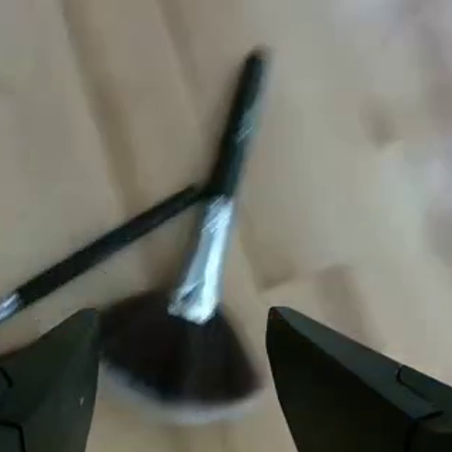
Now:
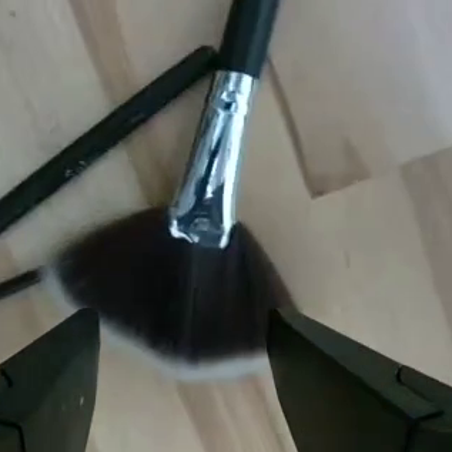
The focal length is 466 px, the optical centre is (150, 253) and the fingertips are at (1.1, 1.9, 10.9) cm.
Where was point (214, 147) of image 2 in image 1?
[206, 249]
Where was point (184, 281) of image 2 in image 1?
[182, 346]
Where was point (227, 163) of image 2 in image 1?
[212, 262]
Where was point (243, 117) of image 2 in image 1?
[224, 231]
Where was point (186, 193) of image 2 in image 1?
[181, 282]
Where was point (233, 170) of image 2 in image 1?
[216, 267]
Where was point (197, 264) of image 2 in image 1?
[191, 334]
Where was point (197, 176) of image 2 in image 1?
[194, 268]
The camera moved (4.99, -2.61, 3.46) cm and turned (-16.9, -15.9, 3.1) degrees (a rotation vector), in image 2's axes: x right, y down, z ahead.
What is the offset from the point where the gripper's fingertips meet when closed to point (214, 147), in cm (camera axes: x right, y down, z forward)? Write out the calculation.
Same point in image 1: (206, 249)
Lens distortion: small
Corrected for the turn = (206, 249) rotated by (16.9, 15.9, -3.1) degrees = (349, 93)
Parallax in x = 349 - 214 = 135 px
Pixels from centre = 349 - 150 = 199 px
Depth = (focal length * move right - pixels from centre * move ahead) / parallax = (466 * 4.99 - 199 * 3.46) / 135 = (2325.34 - 688.54) / 135 = 1636.8 / 135 = 12.1 cm
Right of the camera = (x - centre x) * depth / focal length = (214 - 150) * 12.1 / 466 = 1.7 cm
Down from the camera = (y - centre y) * depth / focal length = (147 - 253) * 12.1 / 466 = -2.8 cm
From the fingertips = (right, down, depth) - fingertips = (1.7, -2.8, 12.1) - (1.1, 1.9, 10.9) = (0.6, -4.7, 1.2) cm
Would the fingertips close on that exact spot? no
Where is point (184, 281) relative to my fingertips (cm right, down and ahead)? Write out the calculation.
Same point in image 1: (182, 346)
Lens distortion: small
Corrected for the turn = (182, 346) rotated by (16.9, 15.9, -3.1) degrees = (319, 202)
Parallax in x = 319 - 184 = 135 px
Pixels from centre = 319 - 150 = 169 px
Depth = (focal length * move right - pixels from centre * move ahead) / parallax = (466 * 4.99 - 169 * 3.46) / 135 = (2325.34 - 584.74) / 135 = 1740.6 / 135 = 12.9 cm
Right of the camera = (x - centre x) * depth / focal length = (184 - 150) * 12.9 / 466 = 0.9 cm
Down from the camera = (y - centre y) * depth / focal length = (281 - 253) * 12.9 / 466 = 0.8 cm
From the fingertips = (right, down, depth) - fingertips = (0.9, 0.8, 12.9) - (1.1, 1.9, 10.9) = (-0.2, -1.1, 2.0) cm
Would the fingertips close on that exact spot? no
